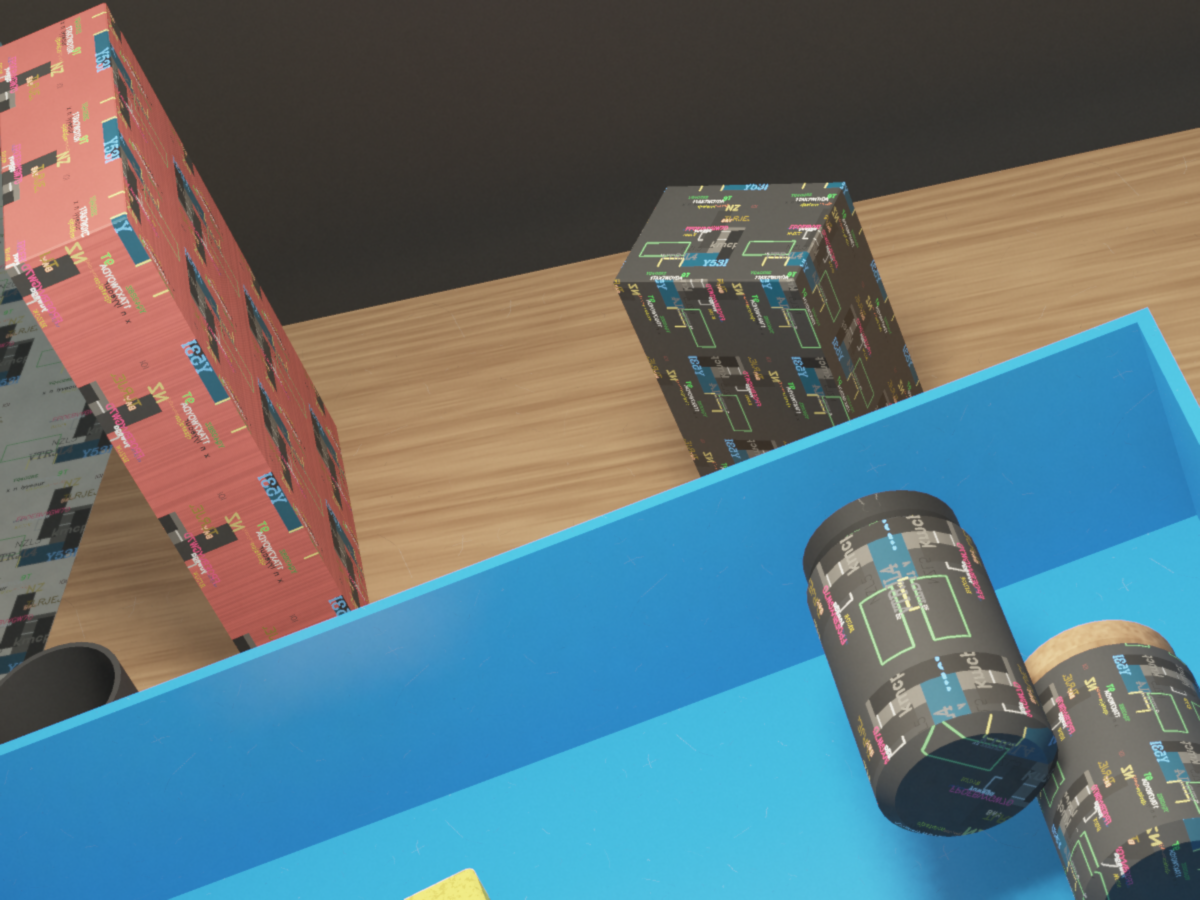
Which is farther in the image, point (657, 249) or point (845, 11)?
point (845, 11)

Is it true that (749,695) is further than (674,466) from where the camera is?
No

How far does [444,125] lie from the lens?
168.2cm

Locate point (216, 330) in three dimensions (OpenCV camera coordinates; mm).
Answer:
(-179, -56, 1395)

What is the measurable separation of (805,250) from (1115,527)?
0.616ft

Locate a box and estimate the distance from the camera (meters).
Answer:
[171,334], 1.336 meters

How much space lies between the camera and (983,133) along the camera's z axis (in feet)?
5.400

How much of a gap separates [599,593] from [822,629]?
141 millimetres

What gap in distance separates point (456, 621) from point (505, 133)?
444 mm

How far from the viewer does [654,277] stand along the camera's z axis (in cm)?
134.7

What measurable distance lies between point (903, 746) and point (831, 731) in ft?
0.602

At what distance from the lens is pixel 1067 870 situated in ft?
3.796

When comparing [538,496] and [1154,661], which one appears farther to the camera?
[538,496]

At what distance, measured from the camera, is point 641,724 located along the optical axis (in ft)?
4.495

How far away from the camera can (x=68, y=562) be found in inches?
115.64

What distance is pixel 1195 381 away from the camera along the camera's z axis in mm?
1415

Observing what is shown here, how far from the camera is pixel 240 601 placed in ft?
4.700

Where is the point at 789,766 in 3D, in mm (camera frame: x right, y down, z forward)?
(84, 140, 1318)
